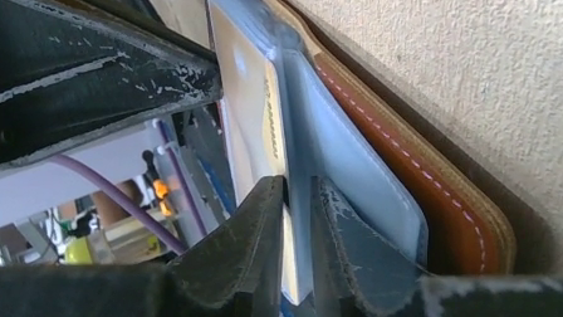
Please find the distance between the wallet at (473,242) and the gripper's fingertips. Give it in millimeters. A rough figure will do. 69mm
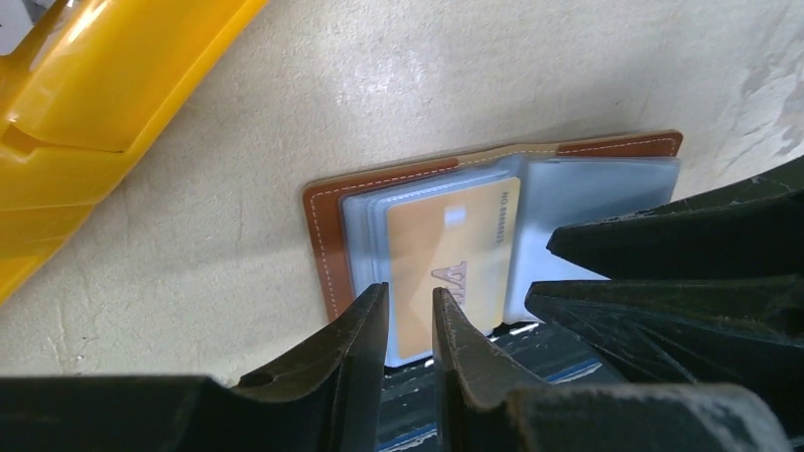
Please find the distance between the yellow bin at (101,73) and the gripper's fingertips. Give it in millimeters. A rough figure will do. 102mm
